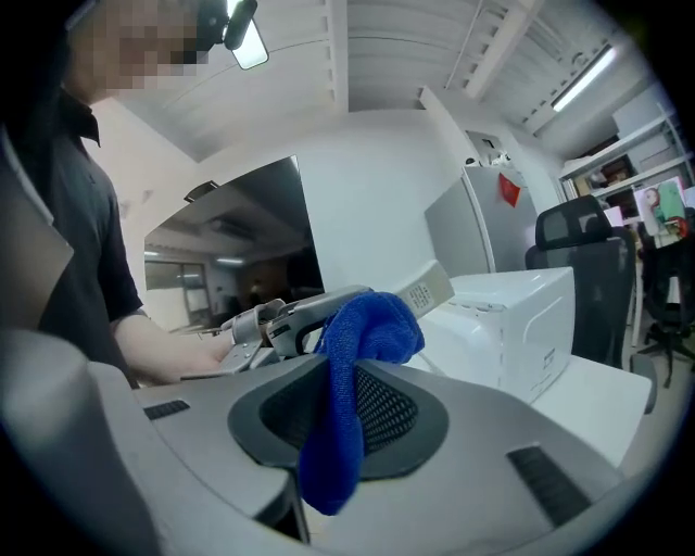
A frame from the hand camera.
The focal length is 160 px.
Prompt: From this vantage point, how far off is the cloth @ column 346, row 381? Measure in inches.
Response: 3.8 inches.

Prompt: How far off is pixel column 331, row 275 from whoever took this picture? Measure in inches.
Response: 47.3 inches.

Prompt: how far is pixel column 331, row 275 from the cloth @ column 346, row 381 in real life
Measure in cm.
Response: 111.1 centimeters.

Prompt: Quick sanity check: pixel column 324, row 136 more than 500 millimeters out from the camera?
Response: Yep.

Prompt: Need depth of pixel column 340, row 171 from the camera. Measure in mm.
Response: 1218 millimeters.

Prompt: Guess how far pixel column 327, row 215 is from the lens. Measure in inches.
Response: 47.8 inches.

